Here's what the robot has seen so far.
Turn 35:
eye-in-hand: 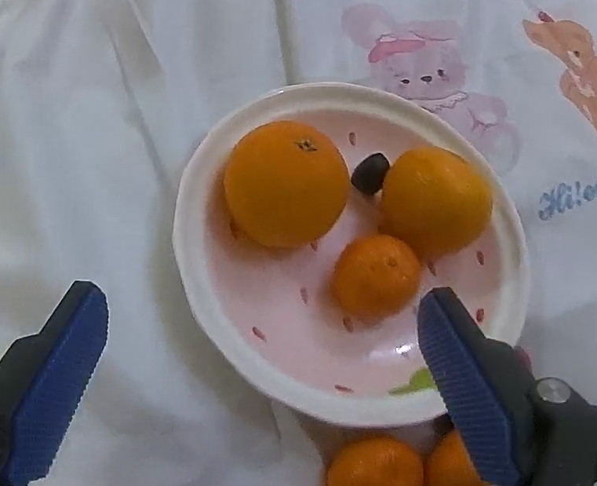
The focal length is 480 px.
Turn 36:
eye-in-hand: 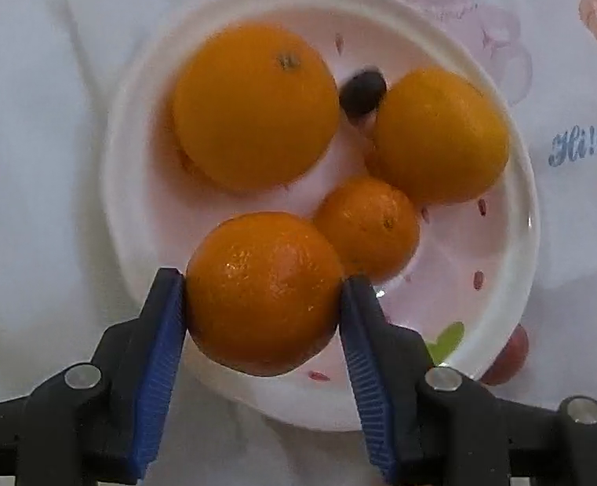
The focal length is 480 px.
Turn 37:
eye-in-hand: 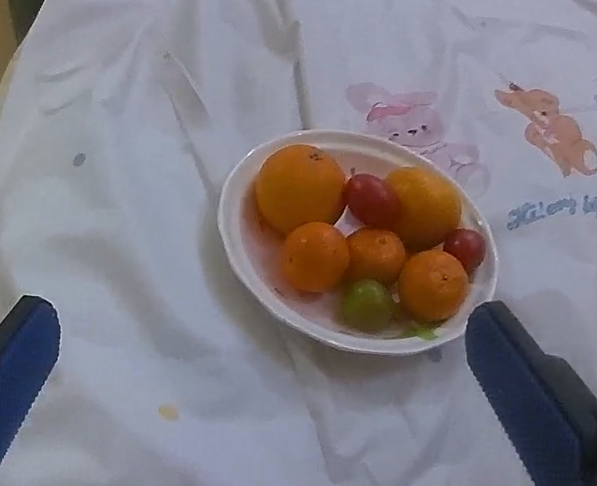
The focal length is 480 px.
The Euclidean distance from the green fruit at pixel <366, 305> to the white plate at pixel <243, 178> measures 4.8 inches.
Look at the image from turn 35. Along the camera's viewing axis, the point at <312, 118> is 11.1 inches out.
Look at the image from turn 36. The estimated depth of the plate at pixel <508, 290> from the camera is 8.4 inches.
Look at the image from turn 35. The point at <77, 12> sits 10.7 inches from the camera.
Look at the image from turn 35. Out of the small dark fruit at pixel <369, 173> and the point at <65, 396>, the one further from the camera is the small dark fruit at pixel <369, 173>.
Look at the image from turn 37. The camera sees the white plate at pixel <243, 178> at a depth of 13.1 inches.
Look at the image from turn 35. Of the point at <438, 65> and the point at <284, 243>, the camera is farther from the point at <438, 65>.
